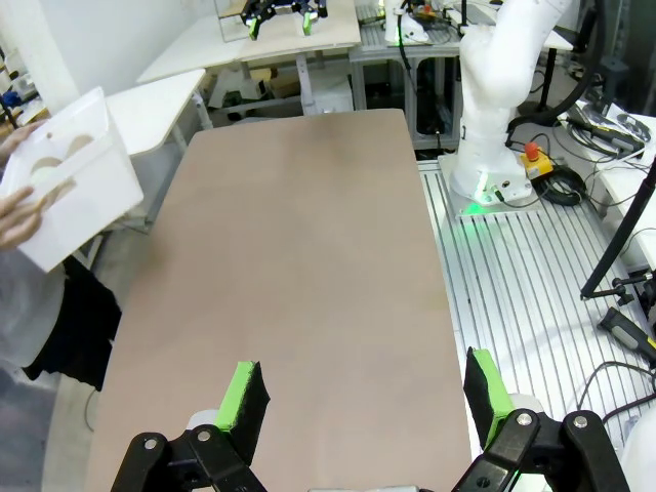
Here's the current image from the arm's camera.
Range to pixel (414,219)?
approx. 70.6 cm
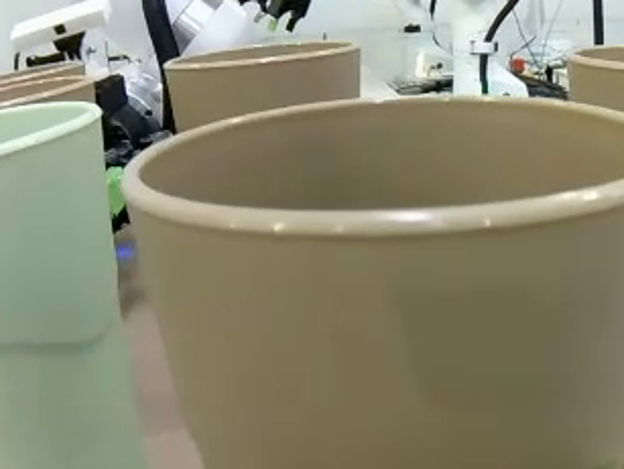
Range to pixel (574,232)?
approx. 6.9 cm
